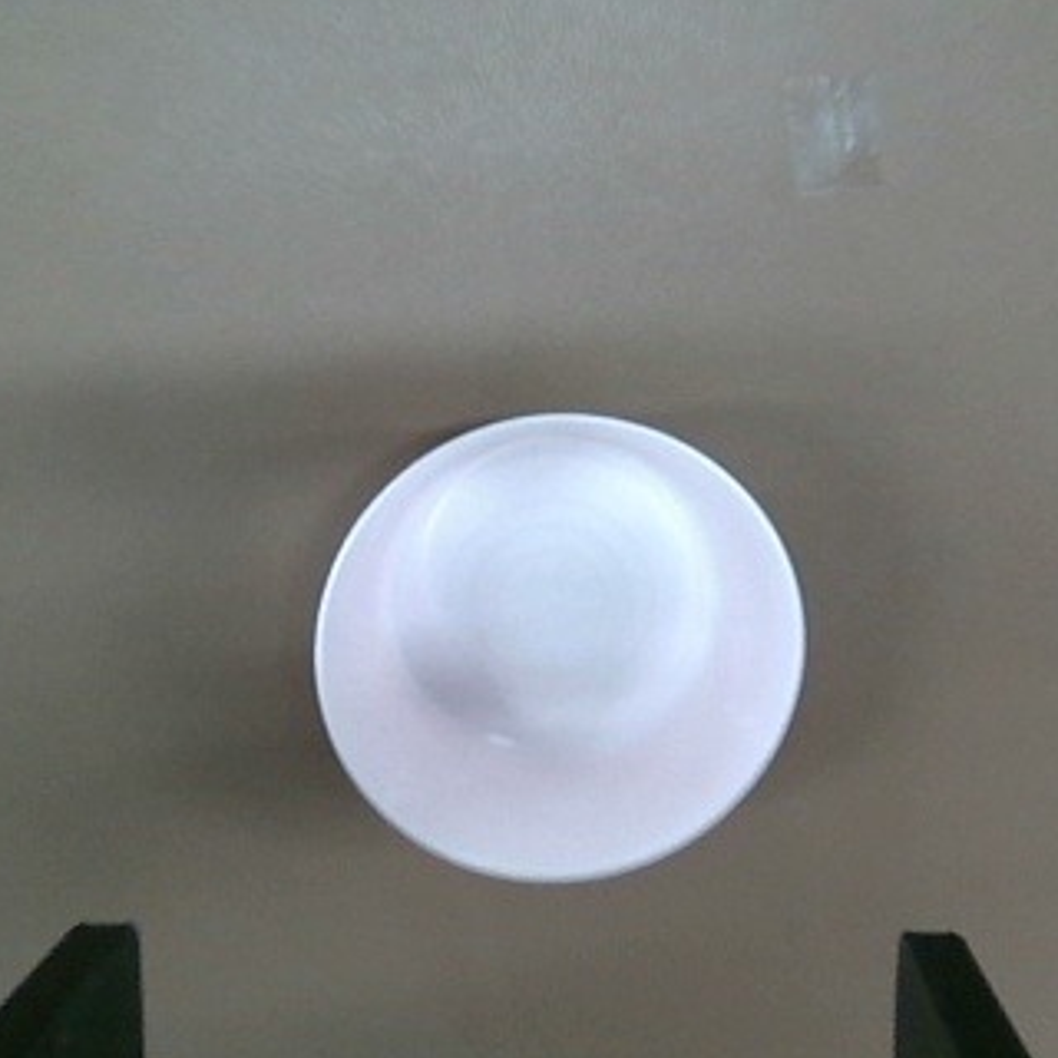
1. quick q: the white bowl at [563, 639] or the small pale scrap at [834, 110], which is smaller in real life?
the small pale scrap
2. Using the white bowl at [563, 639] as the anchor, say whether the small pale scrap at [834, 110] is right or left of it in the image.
right
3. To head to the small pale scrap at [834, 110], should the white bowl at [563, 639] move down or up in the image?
up
